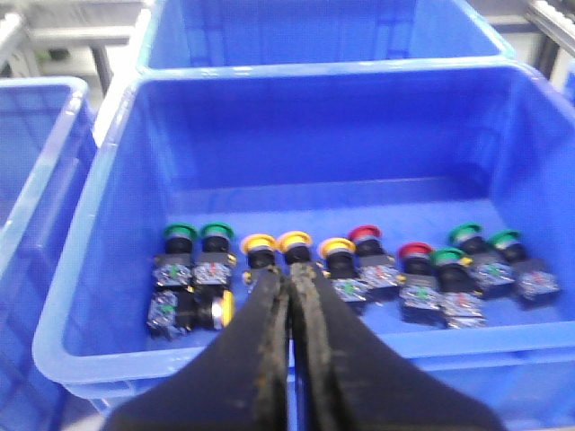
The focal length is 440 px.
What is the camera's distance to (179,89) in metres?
0.464

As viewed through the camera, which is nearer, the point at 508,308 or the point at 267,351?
the point at 267,351

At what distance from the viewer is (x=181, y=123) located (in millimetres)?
493

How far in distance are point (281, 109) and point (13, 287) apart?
30.5 cm

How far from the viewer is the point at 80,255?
0.292 metres

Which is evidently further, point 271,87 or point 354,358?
point 271,87

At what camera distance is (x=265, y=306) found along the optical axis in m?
0.094

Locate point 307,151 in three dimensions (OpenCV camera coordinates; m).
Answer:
(0.024, -0.054, 0.534)

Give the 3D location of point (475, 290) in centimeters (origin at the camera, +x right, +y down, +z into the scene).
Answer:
(18.0, 9.1, 42.7)

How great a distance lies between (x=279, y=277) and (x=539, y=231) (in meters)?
0.431

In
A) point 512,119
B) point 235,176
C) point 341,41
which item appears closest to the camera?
point 512,119

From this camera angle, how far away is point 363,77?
0.470 metres

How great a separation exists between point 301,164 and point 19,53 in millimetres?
852

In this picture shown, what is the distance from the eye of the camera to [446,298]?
0.417 metres

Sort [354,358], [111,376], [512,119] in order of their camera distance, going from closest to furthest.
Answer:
1. [354,358]
2. [111,376]
3. [512,119]

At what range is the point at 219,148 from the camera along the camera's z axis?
1.707 feet

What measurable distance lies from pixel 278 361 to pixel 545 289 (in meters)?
0.426

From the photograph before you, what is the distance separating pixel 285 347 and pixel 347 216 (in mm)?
442

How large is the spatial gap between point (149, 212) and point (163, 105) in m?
0.116

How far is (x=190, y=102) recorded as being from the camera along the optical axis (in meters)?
0.476

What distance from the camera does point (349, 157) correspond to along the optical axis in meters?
0.545

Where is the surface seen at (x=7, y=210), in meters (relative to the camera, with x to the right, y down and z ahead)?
(-0.337, 0.018, 0.534)

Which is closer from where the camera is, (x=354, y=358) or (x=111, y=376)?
(x=354, y=358)
